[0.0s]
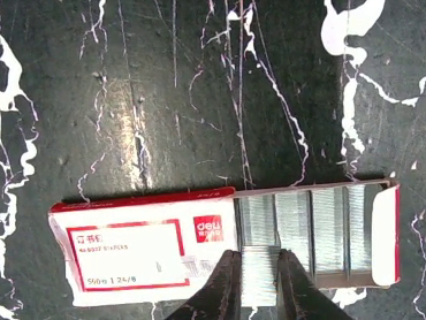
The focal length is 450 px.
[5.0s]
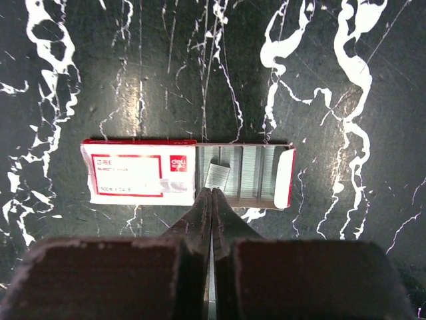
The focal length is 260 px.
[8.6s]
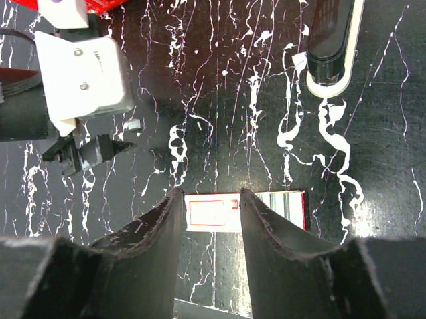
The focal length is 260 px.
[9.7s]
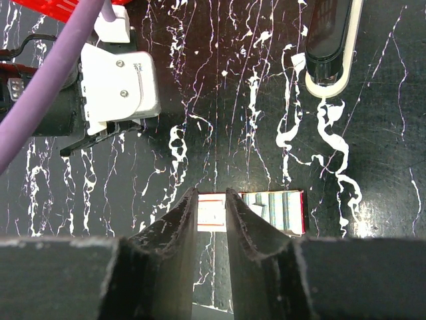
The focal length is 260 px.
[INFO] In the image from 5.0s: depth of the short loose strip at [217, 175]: 6.3 in
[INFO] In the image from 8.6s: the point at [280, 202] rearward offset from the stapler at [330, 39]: 2.4 in
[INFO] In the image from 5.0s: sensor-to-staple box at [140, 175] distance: 6.2 in
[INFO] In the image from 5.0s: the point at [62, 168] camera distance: 6.7 in
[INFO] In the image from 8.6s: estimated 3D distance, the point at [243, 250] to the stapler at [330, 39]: 8.0 in
